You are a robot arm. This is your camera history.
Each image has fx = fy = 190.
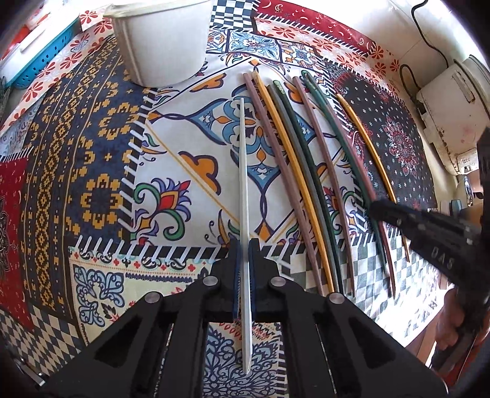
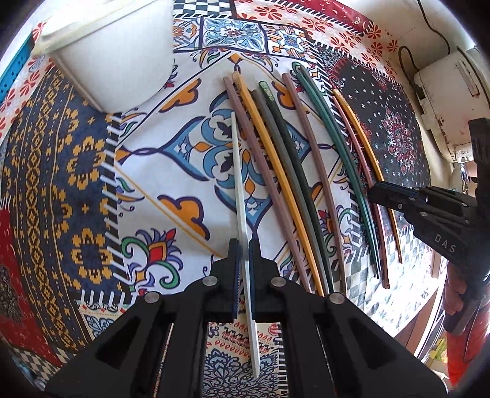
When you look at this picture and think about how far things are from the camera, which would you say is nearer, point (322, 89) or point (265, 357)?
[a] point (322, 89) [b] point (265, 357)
[b] point (265, 357)
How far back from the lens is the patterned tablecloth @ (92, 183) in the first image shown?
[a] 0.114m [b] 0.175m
[a] 0.114m
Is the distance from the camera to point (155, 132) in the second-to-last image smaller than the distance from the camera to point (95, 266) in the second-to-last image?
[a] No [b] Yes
[a] No
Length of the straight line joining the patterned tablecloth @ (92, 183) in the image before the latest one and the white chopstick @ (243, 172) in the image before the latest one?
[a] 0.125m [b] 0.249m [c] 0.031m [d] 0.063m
[a] 0.125m
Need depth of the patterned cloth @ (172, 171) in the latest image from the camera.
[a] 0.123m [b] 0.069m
[a] 0.123m
